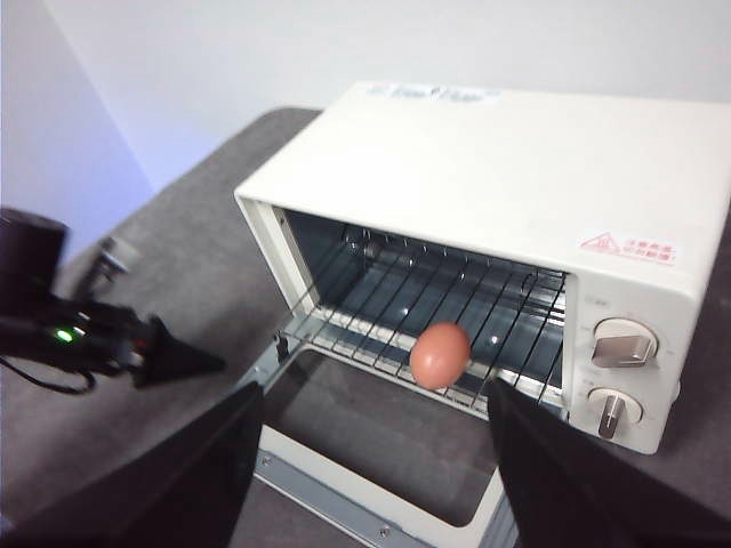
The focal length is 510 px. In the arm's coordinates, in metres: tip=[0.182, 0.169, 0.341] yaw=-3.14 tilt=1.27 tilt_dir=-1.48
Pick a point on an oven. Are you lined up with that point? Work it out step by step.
Oven: at (514, 150)
Where the gripper would land if lowered straight down: below the image
Gap right in the image ≈ 0.083 m
Gap up in the image ≈ 0.299 m
Image right, in the arm's axes = (cos(yaw), sin(yaw)) = (cos(-3.14), sin(-3.14)) = (-1.000, -0.002)
Image up, in the arm's axes = (-sin(yaw), cos(yaw)) = (0.002, -1.000)
Move = gap right × image right + gap up × image up = 0.083 × (-1.000, -0.002) + 0.299 × (0.002, -1.000) = (-0.082, -0.299) m
Goal = tip + move = (0.182, 0.169) + (-0.082, -0.299) = (0.100, -0.130) m
Length of the move = √((-0.082)² + (-0.299)²) = 0.310 m
Lined up (within 0.02 m)? 0.310 ≥ 0.02, so no
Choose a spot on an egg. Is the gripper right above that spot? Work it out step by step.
Egg: at (441, 355)
Where the gripper would land if lowered straight down: below the image
Gap right in the image ≈ -0.005 m
Gap up in the image ≈ 0.207 m
Image right, in the arm's axes = (cos(yaw), sin(yaw)) = (cos(-3.14), sin(-3.14)) = (-1.000, -0.002)
Image up, in the arm's axes = (-sin(yaw), cos(yaw)) = (0.002, -1.000)
Move = gap right × image right + gap up × image up = -0.005 × (-1.000, -0.002) + 0.207 × (0.002, -1.000) = (0.005, -0.207) m
Goal = tip + move = (0.182, 0.169) + (0.005, -0.207) = (0.187, -0.038) m
Length of the move = √(0.005² + (-0.207)²) = 0.207 m
Lined up (within 0.02 m)? 0.207 ≥ 0.02, so no
